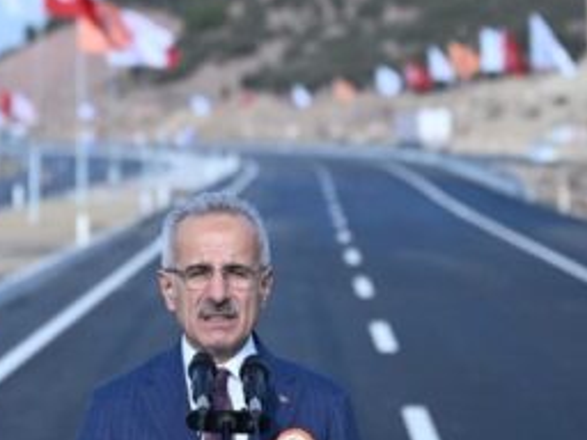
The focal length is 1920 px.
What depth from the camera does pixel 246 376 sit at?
3845 millimetres

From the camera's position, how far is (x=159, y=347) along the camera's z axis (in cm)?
1884

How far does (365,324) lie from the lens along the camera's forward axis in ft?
69.9

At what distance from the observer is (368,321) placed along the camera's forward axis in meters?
21.6

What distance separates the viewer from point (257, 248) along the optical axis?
4235 millimetres

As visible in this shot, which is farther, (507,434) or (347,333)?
(347,333)

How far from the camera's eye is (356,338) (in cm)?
1986

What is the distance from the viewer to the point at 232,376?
4.14 meters

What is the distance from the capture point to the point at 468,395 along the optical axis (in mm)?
15664

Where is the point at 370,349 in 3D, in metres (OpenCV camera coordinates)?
(0.75, 1.27, 18.87)

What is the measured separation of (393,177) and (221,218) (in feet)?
219

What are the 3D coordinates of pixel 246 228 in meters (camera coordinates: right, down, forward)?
(-0.10, 0.02, 4.22)

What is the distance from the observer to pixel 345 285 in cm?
2654

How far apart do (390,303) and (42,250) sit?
36.8 ft

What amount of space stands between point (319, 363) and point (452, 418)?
3492 millimetres

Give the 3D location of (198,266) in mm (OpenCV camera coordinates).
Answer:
(-207, 102, 4185)

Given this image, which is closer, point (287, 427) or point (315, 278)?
point (287, 427)

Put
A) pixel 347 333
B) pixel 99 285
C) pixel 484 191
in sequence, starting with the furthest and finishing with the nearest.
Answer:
pixel 484 191 > pixel 99 285 > pixel 347 333

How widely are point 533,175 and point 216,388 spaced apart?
68538 mm

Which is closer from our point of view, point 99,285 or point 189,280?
point 189,280

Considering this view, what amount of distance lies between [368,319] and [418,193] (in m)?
35.9

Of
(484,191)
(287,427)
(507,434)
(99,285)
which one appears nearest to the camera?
(287,427)

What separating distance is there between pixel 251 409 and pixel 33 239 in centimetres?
3335
